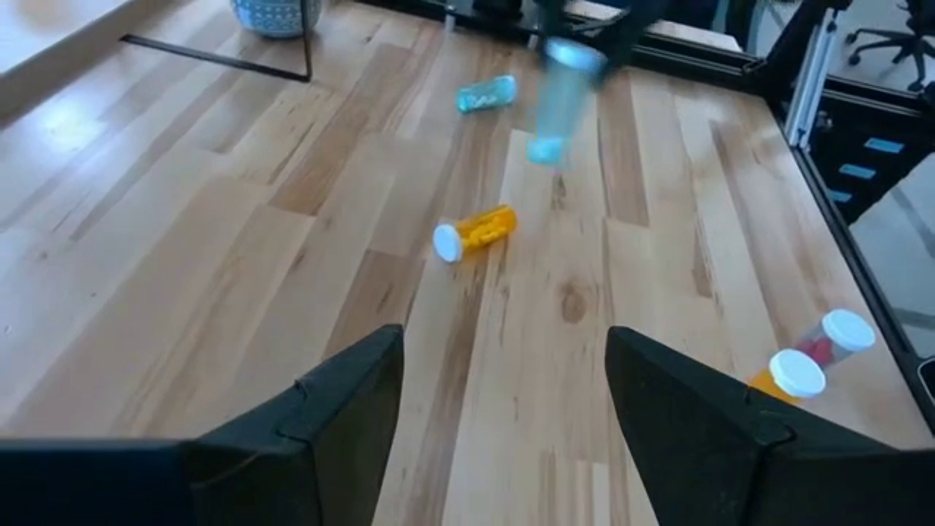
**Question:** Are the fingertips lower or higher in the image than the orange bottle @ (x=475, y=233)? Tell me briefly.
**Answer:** In the image, the fingertips appear lower than the orange bottle @ (x=475, y=233).

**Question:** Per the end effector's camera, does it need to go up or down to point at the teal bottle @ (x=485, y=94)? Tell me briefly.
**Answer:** Nudge it up.

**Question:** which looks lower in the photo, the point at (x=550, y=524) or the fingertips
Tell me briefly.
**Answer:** The point at (x=550, y=524) is lower in the photo.

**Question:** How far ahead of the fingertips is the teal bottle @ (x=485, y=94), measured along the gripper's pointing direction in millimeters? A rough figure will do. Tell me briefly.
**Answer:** Approx. 413mm.

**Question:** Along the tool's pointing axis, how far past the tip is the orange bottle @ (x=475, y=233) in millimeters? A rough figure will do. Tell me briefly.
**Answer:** Close to 240mm.

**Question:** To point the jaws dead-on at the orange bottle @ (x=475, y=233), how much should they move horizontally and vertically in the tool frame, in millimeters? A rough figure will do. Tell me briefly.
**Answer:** It's 8mm left and 40mm down.

